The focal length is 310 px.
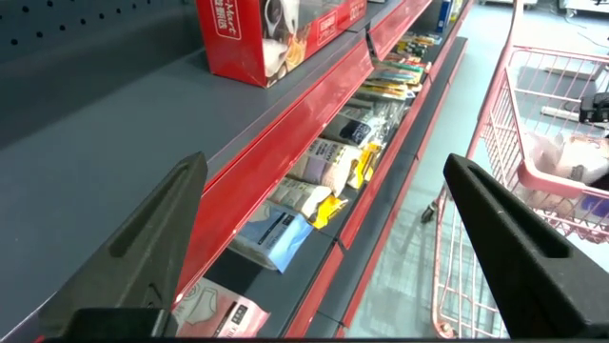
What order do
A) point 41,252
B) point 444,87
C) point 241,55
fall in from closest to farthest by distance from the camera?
1. point 41,252
2. point 241,55
3. point 444,87

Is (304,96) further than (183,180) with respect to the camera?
Yes

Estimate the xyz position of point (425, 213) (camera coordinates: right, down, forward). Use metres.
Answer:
(0.523, 0.153, 1.338)

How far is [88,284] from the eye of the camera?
0.072 m

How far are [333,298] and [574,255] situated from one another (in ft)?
3.135

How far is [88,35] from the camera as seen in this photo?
0.407 metres

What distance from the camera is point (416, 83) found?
3.630 feet

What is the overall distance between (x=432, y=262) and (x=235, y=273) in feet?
2.905

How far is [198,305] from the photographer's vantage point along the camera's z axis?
0.523 m

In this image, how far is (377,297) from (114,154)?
1056 mm

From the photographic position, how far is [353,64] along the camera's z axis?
34.7 centimetres

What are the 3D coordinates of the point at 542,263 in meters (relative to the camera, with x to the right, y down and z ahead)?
(0.061, 0.021, 0.079)

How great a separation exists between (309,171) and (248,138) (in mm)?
537

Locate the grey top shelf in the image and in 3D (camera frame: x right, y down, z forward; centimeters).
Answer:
(113, 143), at (-14.1, -2.6, 23.3)

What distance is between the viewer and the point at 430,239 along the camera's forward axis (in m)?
1.283

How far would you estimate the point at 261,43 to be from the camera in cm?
24.6

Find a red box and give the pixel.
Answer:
(276, 34)

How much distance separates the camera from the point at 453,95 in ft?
6.787
